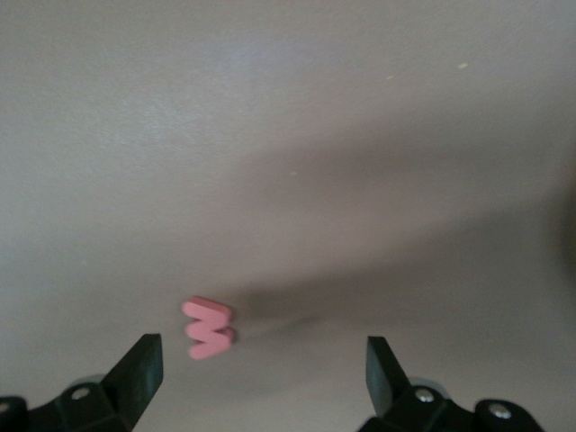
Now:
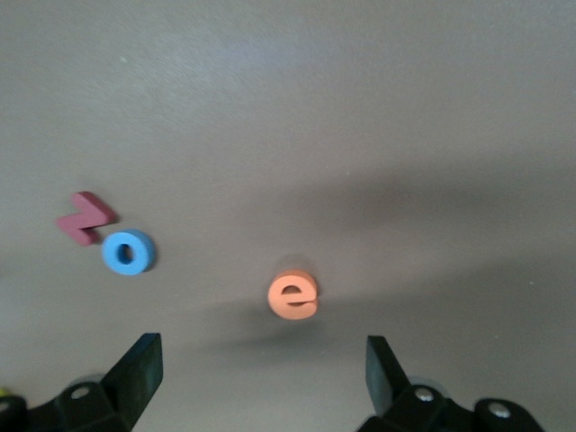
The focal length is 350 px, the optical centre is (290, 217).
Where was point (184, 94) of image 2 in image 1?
[193, 389]
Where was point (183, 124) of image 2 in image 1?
[193, 409]
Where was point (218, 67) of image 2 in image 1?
[218, 373]
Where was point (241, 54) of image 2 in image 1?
[236, 364]
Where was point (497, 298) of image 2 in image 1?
out of view
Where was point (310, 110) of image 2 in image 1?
[294, 399]
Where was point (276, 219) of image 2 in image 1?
out of view
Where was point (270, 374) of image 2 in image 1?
out of view
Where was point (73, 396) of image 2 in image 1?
on the gripper
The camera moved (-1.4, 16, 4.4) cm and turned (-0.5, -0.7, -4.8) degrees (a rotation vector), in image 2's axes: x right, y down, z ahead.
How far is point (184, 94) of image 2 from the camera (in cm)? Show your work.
Same point in image 1: (193, 389)
Lens distortion: small
Without the rotation = (193, 389) rotated by (0.5, 0.7, 4.8) degrees = (184, 376)
Shift in y = 376 − 94 = 282 px
Pixels from centre = 376 − 217 = 159 px
Depth = (focal length × move down − pixels from centre × move ahead) / shift = (350 × 16 − 159 × 4.4) / 282 = (5600 − 699.6) / 282 = 4900.4 / 282 = 17.4 cm
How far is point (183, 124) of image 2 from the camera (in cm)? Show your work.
Same point in image 1: (193, 409)
Lens distortion: small
Without the rotation = (193, 409) rotated by (0.5, 0.7, 4.8) degrees = (183, 396)
Shift in y = 396 − 124 = 272 px
Pixels from centre = 396 − 217 = 179 px
Depth = (focal length × move down − pixels from centre × move ahead) / shift = (350 × 16 − 179 × 4.4) / 272 = (5600 − 787.6) / 272 = 4812.4 / 272 = 17.7 cm
